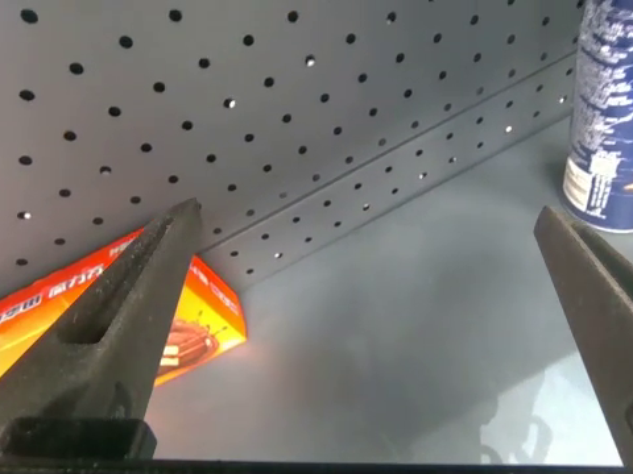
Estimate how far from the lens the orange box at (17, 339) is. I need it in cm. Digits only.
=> 22.9
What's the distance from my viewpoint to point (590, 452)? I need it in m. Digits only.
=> 0.203
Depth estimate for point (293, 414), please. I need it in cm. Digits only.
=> 26.0
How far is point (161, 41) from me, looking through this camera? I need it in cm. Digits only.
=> 19.5
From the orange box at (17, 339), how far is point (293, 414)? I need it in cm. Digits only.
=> 15.5
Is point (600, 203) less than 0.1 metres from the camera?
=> No.
